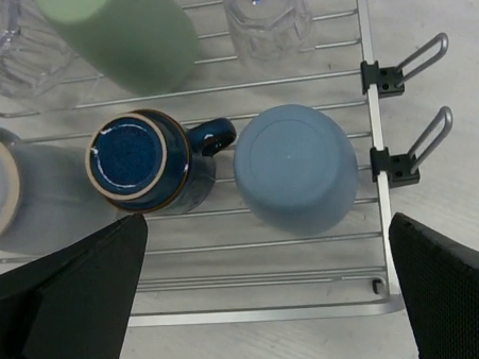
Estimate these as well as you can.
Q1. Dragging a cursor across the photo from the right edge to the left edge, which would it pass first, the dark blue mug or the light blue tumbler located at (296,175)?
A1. The light blue tumbler

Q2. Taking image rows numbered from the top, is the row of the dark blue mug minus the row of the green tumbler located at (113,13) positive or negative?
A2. Positive

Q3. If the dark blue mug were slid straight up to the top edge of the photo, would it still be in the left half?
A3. Yes

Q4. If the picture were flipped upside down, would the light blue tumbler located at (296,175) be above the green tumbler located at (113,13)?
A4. Yes

